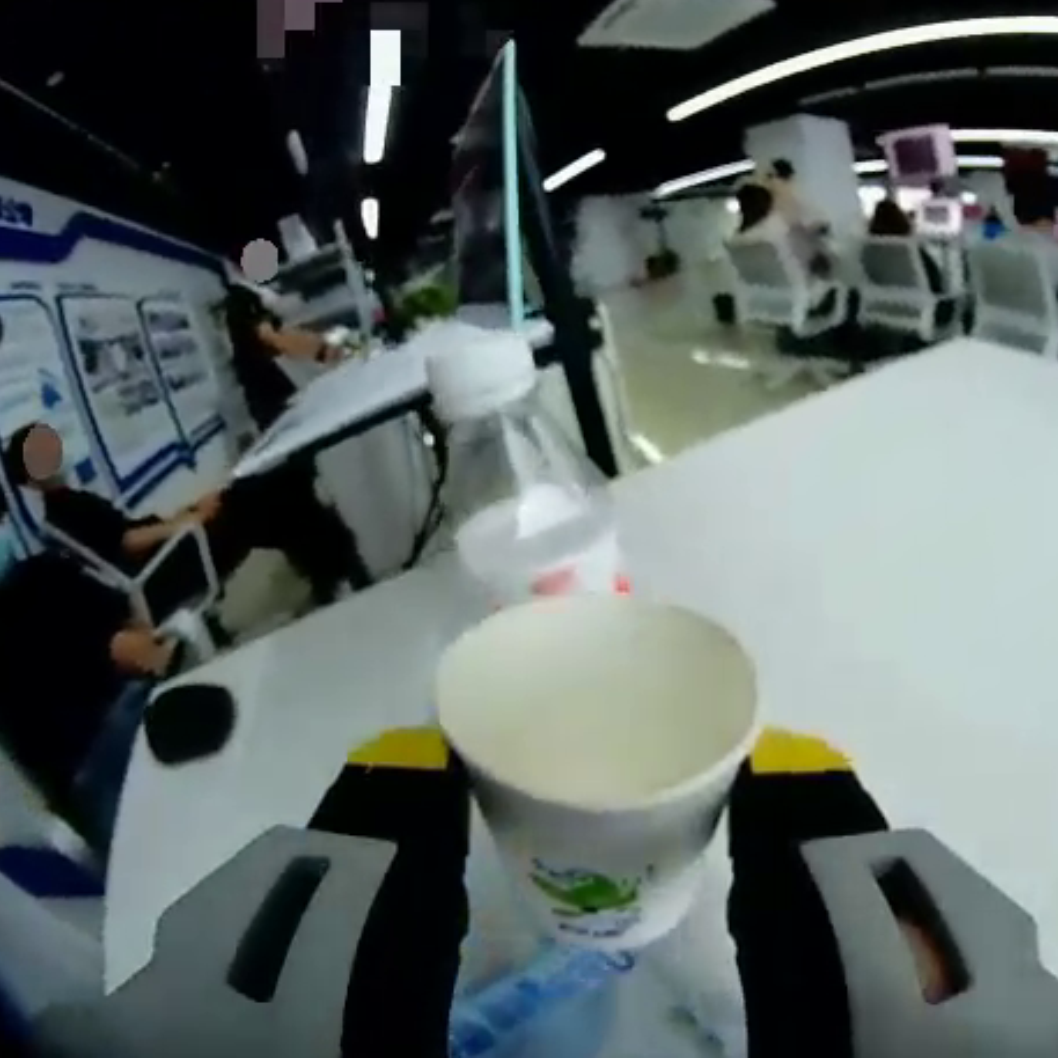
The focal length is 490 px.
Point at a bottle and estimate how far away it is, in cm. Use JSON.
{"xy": [531, 524], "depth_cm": 14.6}
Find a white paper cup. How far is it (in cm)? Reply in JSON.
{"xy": [598, 711], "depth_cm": 8.5}
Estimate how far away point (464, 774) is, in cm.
8.3
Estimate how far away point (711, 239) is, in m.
4.50
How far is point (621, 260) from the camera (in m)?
4.85
